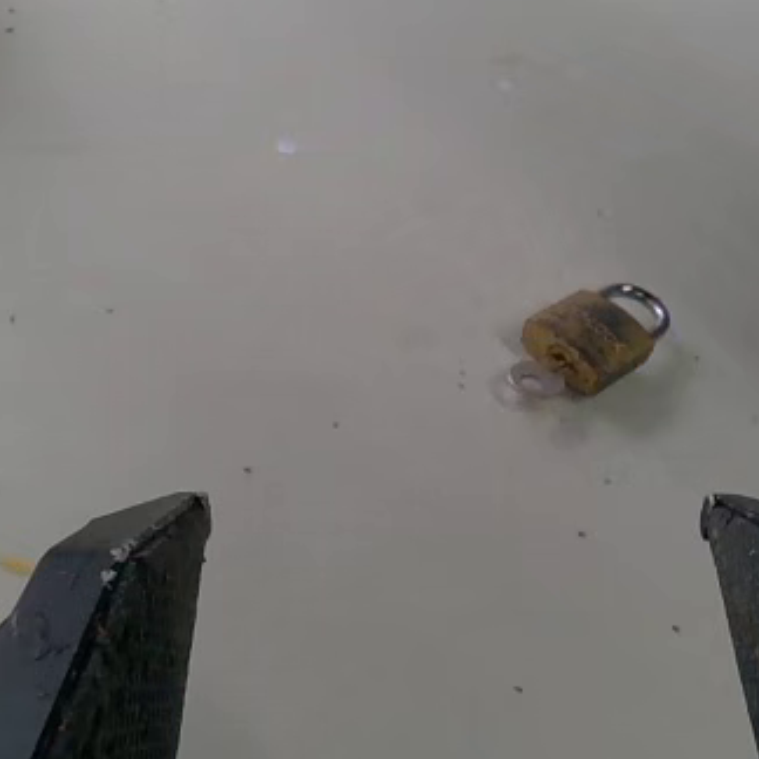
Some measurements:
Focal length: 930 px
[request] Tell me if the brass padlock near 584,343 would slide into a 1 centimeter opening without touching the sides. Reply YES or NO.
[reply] NO
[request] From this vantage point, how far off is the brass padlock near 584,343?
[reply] 21.8 centimeters
